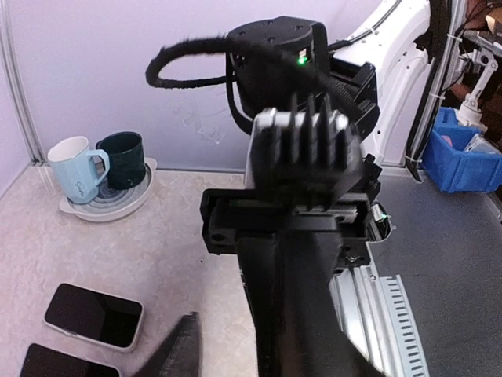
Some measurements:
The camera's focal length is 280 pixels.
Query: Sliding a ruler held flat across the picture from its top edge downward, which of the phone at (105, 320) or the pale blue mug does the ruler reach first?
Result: the pale blue mug
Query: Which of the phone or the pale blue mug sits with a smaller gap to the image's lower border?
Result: the phone
